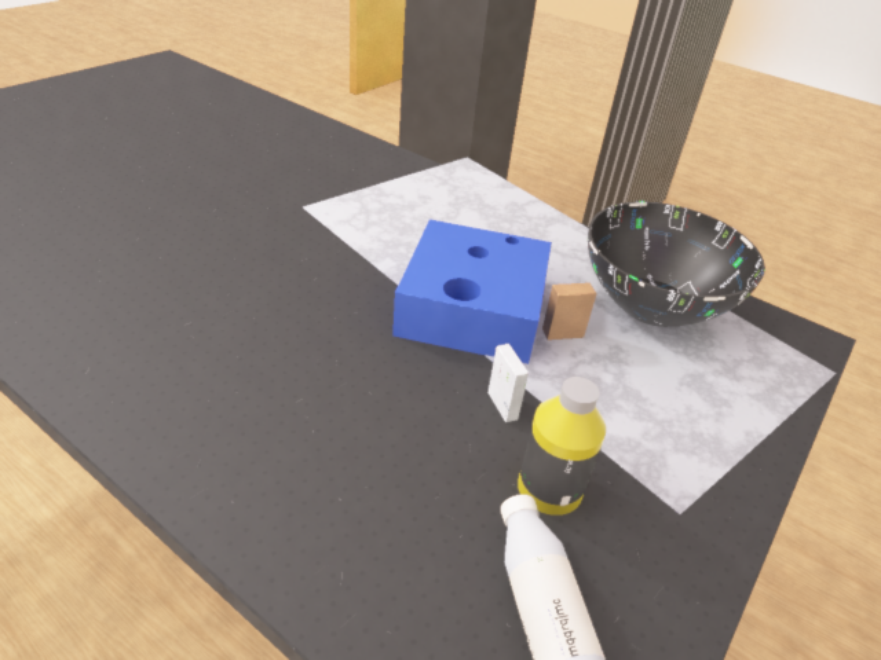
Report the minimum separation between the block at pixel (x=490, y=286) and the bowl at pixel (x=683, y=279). About 44 millimetres.
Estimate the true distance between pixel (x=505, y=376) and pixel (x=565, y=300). About 141 millimetres.
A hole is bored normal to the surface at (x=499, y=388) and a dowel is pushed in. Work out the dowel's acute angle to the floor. About 0 deg.
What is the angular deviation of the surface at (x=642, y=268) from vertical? About 46 deg.
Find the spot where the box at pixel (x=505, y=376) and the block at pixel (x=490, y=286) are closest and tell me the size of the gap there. About 51 millimetres.
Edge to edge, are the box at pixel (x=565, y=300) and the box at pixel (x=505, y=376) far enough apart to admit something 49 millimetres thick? Yes.
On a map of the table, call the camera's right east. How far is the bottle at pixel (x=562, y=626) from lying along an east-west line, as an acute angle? About 79 deg.
